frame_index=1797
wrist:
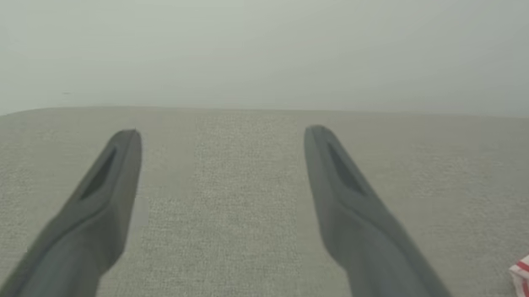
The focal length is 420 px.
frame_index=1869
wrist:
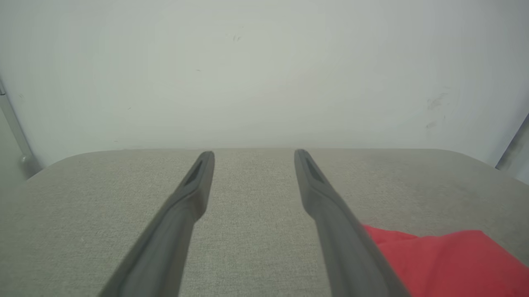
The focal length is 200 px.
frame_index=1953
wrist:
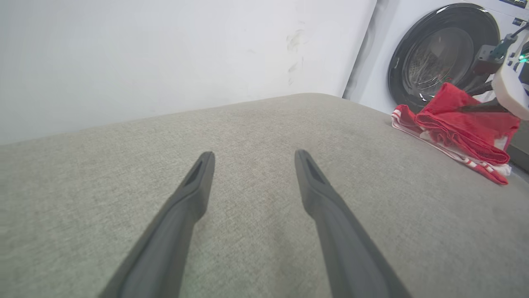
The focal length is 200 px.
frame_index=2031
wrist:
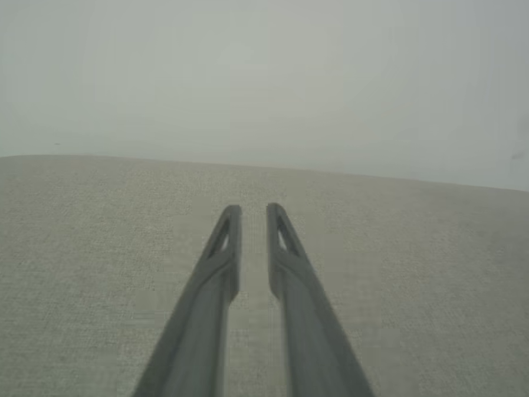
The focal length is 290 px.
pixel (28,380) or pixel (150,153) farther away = pixel (150,153)
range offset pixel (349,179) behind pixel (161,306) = 25 centimetres
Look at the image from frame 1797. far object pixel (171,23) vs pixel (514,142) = pixel (171,23)
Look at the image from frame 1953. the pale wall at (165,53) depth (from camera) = 41 centimetres
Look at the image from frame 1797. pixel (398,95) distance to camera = 71 centimetres
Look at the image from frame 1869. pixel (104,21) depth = 49 centimetres
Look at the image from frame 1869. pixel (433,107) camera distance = 73 centimetres
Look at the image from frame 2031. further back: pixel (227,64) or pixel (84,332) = pixel (227,64)
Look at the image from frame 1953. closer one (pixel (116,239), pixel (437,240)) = pixel (116,239)
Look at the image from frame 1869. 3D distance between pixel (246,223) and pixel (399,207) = 25 centimetres
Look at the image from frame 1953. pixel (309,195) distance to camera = 8 centimetres
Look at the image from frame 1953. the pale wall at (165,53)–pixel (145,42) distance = 4 centimetres
